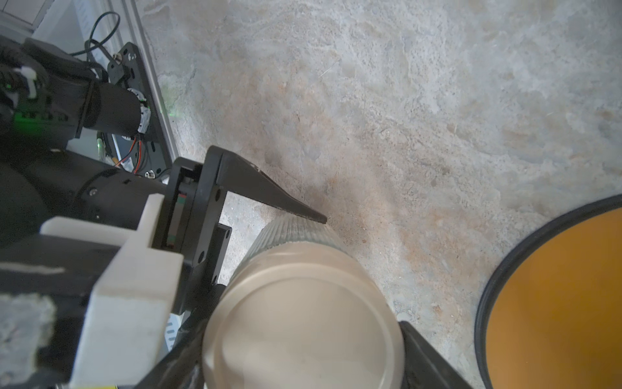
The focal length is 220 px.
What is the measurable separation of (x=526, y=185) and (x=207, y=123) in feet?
1.148

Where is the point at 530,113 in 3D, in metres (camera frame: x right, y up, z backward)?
(0.183, 0.068, -0.176)

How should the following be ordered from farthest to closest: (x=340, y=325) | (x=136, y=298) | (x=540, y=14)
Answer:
(x=540, y=14) → (x=340, y=325) → (x=136, y=298)

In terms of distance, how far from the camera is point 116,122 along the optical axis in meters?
0.302

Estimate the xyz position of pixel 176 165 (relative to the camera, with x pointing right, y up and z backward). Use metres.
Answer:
(-0.079, 0.022, -0.136)

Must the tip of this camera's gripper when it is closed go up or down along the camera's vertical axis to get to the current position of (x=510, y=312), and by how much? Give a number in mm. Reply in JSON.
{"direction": "down", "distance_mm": 32}

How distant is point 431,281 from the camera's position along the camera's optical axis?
0.209 metres

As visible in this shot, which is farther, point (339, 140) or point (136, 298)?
point (339, 140)

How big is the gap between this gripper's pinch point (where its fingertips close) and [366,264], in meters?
0.151

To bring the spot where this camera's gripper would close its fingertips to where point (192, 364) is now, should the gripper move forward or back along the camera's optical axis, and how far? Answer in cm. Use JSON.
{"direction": "back", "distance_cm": 2.0}

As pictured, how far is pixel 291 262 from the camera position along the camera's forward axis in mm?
81

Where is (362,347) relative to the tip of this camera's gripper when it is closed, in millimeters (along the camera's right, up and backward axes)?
(22, 0, 12)

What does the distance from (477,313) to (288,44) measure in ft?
1.048

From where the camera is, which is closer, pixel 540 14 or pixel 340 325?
pixel 340 325

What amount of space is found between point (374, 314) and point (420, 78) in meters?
0.208

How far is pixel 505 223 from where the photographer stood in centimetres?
18.5

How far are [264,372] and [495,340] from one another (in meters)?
0.207

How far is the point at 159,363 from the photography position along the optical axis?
69mm

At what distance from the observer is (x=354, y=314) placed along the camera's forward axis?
82 millimetres

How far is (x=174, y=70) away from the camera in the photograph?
319 millimetres

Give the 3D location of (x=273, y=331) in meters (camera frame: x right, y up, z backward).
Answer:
(-0.011, -0.046, -0.084)

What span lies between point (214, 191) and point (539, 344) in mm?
271

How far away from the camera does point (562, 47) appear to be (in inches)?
6.57

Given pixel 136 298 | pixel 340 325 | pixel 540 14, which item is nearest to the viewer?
pixel 136 298

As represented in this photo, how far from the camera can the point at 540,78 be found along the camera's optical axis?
17.2cm

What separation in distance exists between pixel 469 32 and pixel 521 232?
0.538 feet

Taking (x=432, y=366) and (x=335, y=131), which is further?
(x=335, y=131)
